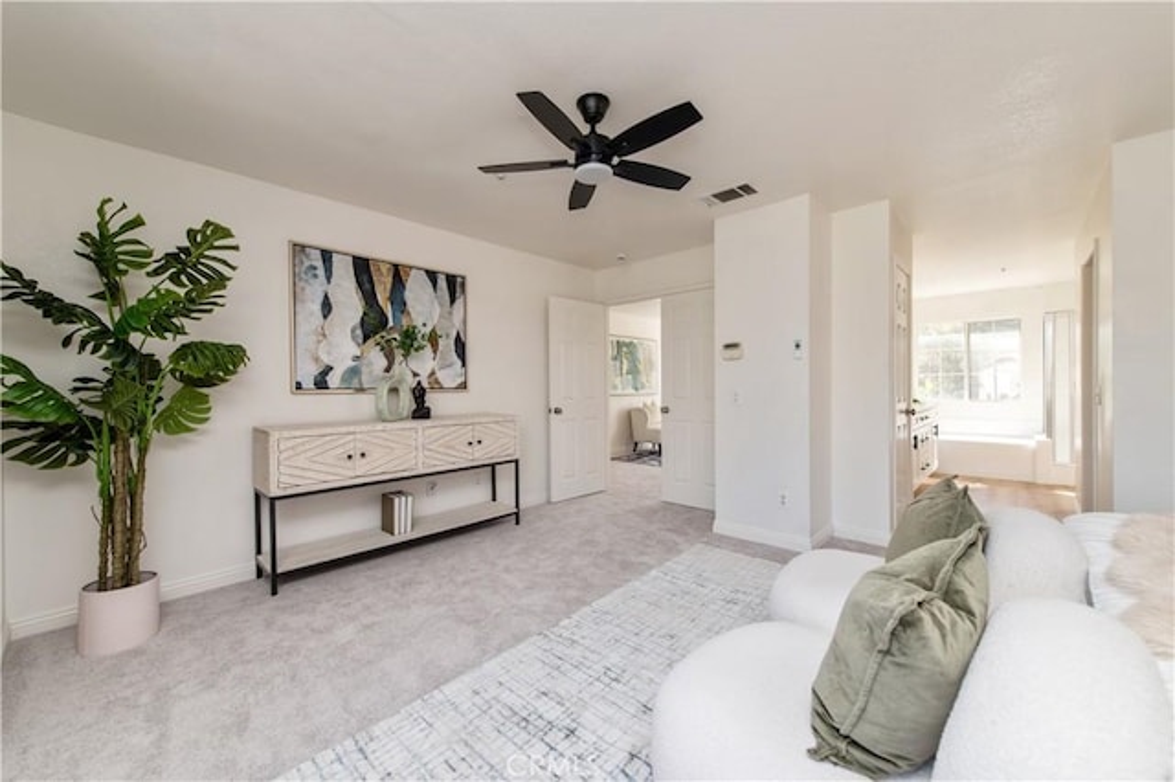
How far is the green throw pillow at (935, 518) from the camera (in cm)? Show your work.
Opposite edges: (884, 557), (983, 517)
Real size: about 35.2 cm
Size in pixels = sqrt((983 - 884)^2 + (557 - 517)^2) = 107 px
Focal length: about 480 px
Depth = focal length * real size / size in pixels = 480 * 35.2 / 107 = 157.9 cm
